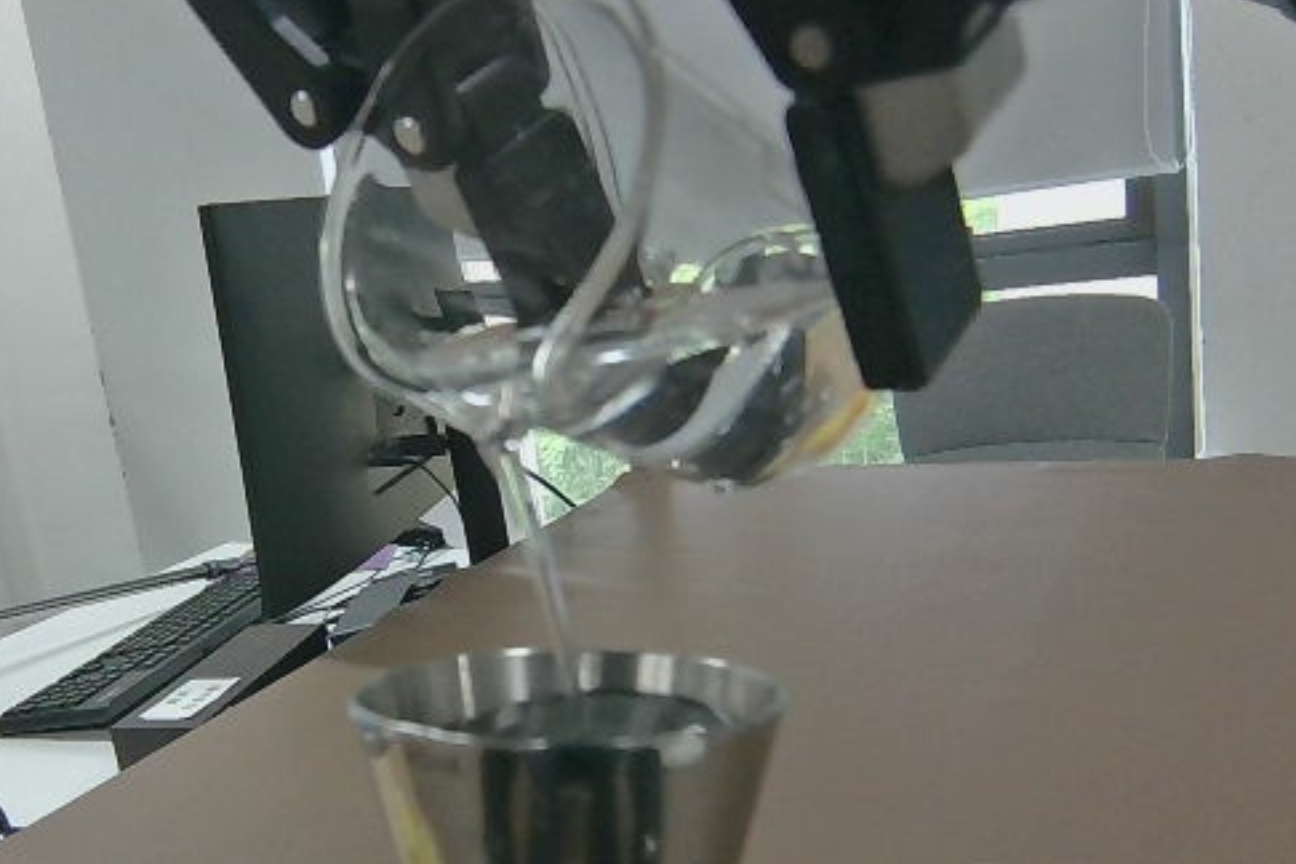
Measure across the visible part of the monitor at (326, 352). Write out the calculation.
Physical span: about 31.2 cm
Opposite edges: (302, 198), (360, 561)
Span in the image = sqrt((360 - 302)^2 + (561 - 198)^2) = 368 px
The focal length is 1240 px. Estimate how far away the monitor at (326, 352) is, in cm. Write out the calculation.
Distance = focal length * physical span / span in the image = 1240 * 31.2 / 368 = 105.1 cm
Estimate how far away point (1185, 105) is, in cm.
202.0
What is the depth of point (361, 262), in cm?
16.8
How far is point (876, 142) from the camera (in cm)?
13.3
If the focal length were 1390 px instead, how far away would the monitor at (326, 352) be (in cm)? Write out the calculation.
Distance = focal length * physical span / span in the image = 1390 * 31.2 / 368 = 117.8 cm
